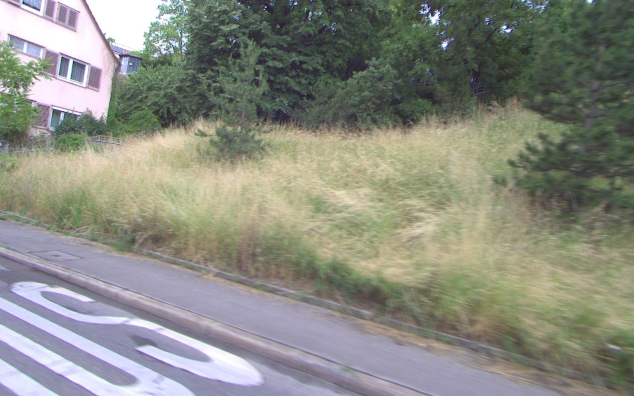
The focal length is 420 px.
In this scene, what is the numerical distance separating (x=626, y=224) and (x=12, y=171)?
16308mm

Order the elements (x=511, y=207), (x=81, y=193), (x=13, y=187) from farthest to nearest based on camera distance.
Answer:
(x=13, y=187) → (x=81, y=193) → (x=511, y=207)

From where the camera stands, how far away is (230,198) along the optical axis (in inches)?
335

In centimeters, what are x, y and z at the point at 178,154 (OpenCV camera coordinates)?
(-537, -164, 1582)

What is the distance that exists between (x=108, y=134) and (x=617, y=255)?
86.5 feet

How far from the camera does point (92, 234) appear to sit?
857 cm

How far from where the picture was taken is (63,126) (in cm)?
2291

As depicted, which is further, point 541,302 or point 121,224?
point 121,224

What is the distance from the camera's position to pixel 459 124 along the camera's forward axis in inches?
730

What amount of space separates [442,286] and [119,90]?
109 ft

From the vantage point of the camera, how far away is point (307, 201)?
30.5 feet

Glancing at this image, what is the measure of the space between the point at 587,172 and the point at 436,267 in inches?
190

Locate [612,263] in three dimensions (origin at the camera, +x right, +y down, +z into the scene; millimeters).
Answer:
(4774, 1024, 7169)

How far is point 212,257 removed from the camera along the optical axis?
720cm

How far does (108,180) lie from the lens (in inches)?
419

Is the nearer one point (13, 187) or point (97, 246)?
point (97, 246)

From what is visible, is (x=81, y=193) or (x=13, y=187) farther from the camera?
(x=13, y=187)

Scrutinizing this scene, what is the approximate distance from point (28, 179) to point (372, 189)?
9335 mm

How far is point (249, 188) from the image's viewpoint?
9510 mm

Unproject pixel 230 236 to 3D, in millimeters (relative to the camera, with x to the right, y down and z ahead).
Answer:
(-1516, 646, 7214)

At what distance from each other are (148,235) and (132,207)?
0.99m

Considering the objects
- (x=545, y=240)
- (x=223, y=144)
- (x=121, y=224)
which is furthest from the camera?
(x=223, y=144)

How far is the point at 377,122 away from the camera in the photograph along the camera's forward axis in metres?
22.0
